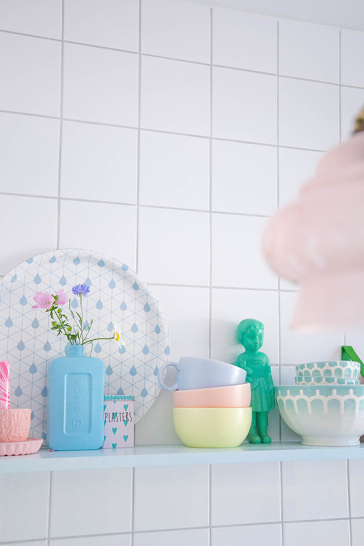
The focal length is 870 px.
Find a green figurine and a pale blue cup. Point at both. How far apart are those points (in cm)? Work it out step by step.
Green figurine: pixel (256, 377), depth ~ 170.3 cm
Pale blue cup: pixel (201, 374), depth ~ 159.6 cm
Gap across the image ~ 11.2 cm
Depth gap = 170.3 - 159.6 = 10.7 cm
Straight-line distance = sqrt(gap across the image**2 + depth gap**2) = sqrt(11.2**2 + 10.7**2) = 15.5 cm
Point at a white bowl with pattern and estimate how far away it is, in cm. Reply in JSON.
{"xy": [330, 369], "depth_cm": 167.1}
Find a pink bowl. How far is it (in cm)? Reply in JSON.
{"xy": [214, 397], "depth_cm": 157.7}
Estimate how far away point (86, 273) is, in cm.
168.6
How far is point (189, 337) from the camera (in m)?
1.741
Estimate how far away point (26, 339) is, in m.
1.630
